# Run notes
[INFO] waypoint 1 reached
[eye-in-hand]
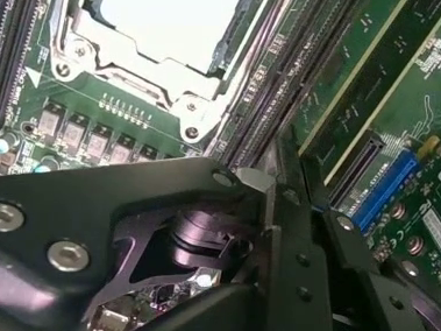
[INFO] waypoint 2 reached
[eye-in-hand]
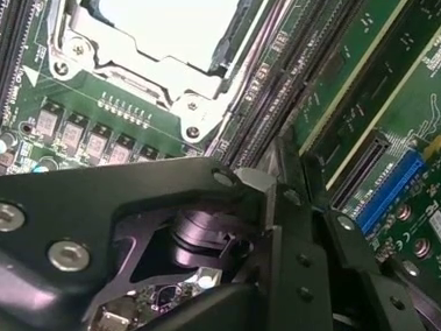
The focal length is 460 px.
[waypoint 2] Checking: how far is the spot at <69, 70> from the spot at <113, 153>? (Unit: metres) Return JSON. {"estimate_m": 0.036}
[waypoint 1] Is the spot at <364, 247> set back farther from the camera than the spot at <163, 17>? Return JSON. {"estimate": false}
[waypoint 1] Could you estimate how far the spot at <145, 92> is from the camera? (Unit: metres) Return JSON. {"estimate_m": 0.188}
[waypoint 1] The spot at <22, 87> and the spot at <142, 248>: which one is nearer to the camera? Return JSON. {"estimate": "spot at <142, 248>"}
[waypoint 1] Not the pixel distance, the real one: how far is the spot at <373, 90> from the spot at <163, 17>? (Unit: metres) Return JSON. {"estimate_m": 0.080}
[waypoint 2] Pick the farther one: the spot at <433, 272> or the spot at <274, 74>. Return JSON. {"estimate": "spot at <274, 74>"}
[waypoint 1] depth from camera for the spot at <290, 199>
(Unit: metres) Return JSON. {"estimate_m": 0.129}
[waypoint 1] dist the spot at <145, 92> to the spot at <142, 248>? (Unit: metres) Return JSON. {"estimate_m": 0.096}
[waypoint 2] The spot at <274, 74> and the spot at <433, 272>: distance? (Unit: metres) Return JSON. {"estimate_m": 0.092}
